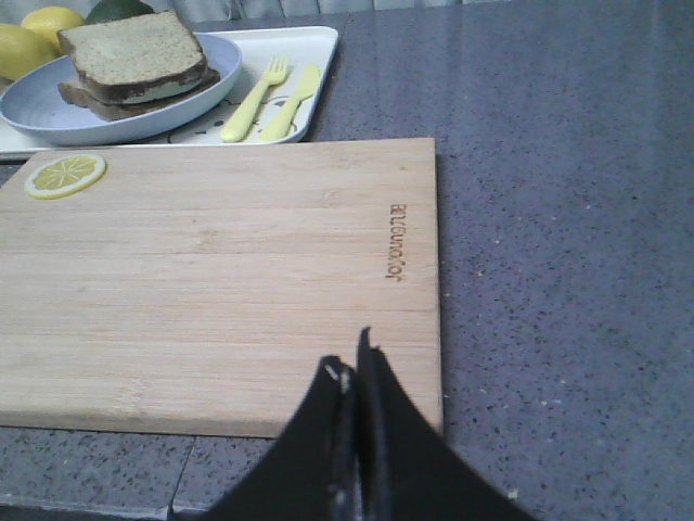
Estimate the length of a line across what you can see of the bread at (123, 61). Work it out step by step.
Actual size: about 10.8 cm
Edges: (76, 70), (201, 48)
Size in the image = sqrt((201 - 76)^2 + (70 - 48)^2) = 127 px
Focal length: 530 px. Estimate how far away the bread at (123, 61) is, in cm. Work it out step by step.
Depth = focal length * actual size / size in the image = 530 * 10.8 / 127 = 45.1 cm
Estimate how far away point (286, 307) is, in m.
0.284
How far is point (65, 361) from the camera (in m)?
0.273
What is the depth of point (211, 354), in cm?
26.6
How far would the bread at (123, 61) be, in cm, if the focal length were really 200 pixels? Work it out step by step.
Depth = focal length * actual size / size in the image = 200 * 10.8 / 127 = 17.0 cm
